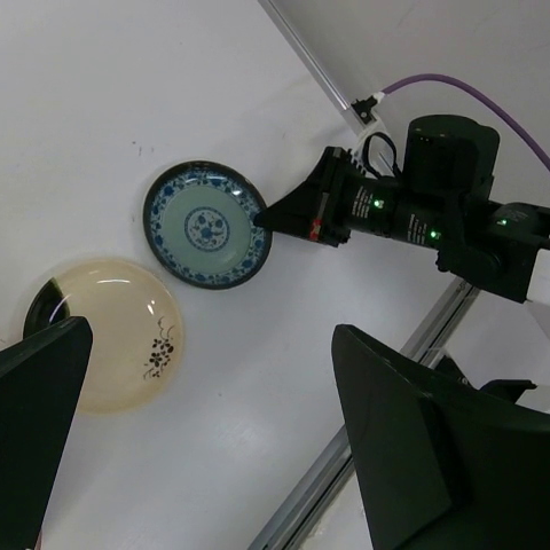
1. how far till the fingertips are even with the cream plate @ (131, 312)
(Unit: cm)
18 centimeters
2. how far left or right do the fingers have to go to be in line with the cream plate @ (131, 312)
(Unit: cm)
left by 9 centimeters
